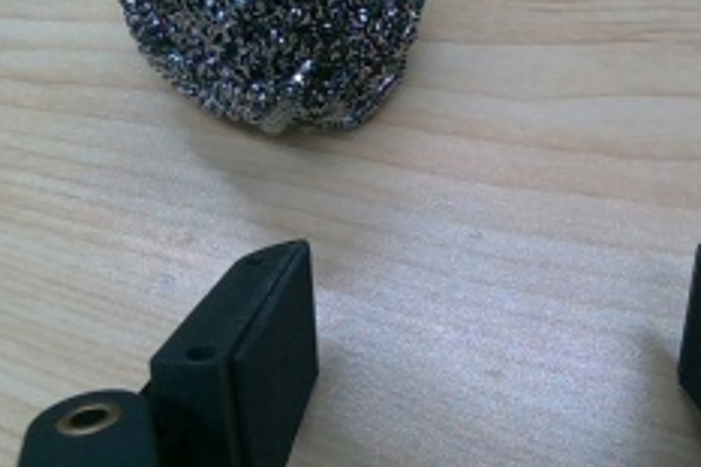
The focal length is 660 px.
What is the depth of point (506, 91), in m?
0.139
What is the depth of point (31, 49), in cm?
14.3
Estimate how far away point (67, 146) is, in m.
0.131
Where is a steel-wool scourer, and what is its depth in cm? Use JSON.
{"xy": [269, 13], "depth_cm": 10.2}
